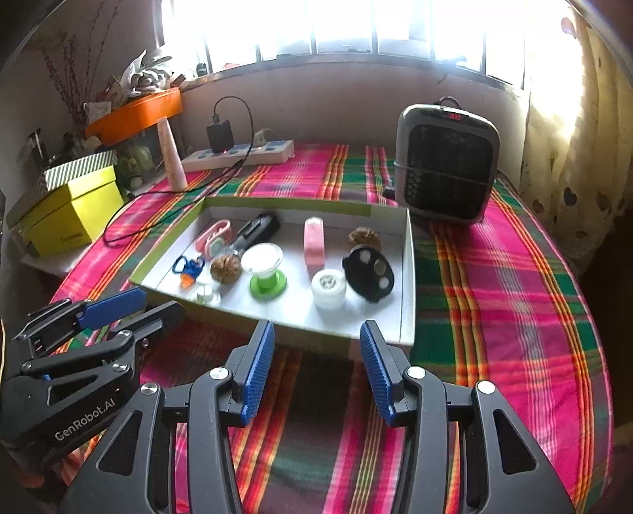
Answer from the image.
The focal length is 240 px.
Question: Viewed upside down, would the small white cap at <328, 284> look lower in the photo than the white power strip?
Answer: no

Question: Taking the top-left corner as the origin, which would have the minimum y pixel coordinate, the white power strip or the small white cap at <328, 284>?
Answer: the white power strip

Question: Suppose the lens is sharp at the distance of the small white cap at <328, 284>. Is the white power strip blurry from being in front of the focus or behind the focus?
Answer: behind the focus

